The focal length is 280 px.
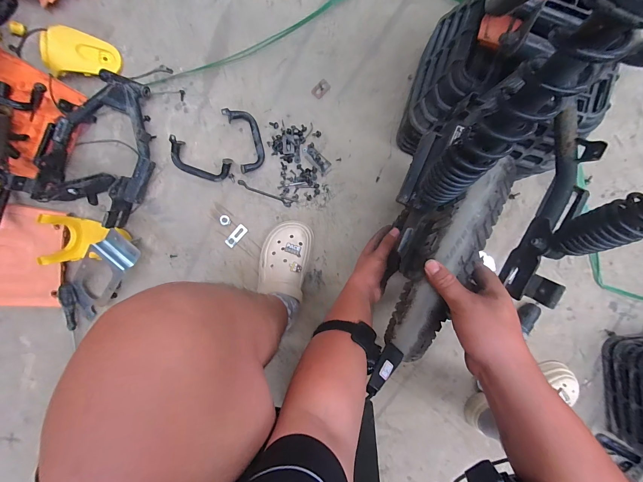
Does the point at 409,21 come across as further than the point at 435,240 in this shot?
Yes

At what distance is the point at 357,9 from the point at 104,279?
0.898 m

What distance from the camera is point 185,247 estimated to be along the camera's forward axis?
2.297 feet

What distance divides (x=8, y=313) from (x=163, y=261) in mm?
454

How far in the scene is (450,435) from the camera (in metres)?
0.703

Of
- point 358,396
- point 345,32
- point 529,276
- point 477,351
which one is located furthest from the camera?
point 345,32

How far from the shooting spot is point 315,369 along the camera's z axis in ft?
1.031

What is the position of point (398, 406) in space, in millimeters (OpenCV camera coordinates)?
(198, 425, 712)

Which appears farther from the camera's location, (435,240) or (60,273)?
(60,273)

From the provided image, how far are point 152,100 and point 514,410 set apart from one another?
88.8 centimetres

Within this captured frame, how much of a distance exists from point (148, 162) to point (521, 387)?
77.7 centimetres

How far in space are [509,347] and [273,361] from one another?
1.659 ft

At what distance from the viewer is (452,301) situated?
1.000ft

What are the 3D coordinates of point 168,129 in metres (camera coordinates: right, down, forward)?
(-0.374, -0.273, 0.678)

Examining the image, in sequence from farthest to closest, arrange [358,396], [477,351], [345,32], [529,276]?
[345,32] → [529,276] → [358,396] → [477,351]

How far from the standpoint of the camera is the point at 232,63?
676 millimetres

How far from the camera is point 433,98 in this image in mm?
507

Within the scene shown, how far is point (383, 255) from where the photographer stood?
0.478 m

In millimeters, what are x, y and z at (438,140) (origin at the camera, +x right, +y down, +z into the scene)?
(166, -143, 392)

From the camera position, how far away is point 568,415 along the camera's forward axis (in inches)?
9.59

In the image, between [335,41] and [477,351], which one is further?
[335,41]

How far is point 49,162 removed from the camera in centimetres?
65.7

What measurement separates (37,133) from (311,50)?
0.699 m
